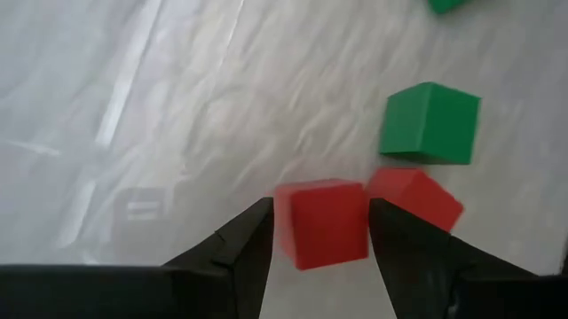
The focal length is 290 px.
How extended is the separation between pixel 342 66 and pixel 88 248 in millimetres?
143

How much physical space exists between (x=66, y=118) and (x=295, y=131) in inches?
3.86

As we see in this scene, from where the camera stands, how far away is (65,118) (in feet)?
0.38

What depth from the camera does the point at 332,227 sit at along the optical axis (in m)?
0.11

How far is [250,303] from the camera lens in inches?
2.97

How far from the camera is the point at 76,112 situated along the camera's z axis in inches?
4.63

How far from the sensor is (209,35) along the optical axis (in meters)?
0.13

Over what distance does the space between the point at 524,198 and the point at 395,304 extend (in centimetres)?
15.3

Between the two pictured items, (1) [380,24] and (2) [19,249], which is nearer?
(2) [19,249]

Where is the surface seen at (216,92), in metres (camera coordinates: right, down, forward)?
(-0.032, -0.032, 0.131)

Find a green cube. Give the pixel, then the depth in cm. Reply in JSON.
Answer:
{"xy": [430, 121], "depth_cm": 11.9}

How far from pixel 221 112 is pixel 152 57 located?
0.04 metres

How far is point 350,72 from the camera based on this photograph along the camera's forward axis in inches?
5.80

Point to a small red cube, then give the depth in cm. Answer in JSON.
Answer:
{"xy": [321, 221], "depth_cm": 10.8}

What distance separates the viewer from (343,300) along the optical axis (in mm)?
149

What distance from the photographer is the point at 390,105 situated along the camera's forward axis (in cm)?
14.6

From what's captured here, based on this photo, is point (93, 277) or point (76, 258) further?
point (76, 258)

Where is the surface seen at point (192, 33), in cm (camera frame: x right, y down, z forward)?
(-4.2, -5.8, 12.8)

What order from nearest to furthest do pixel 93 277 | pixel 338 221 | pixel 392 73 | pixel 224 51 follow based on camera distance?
pixel 93 277 → pixel 338 221 → pixel 224 51 → pixel 392 73
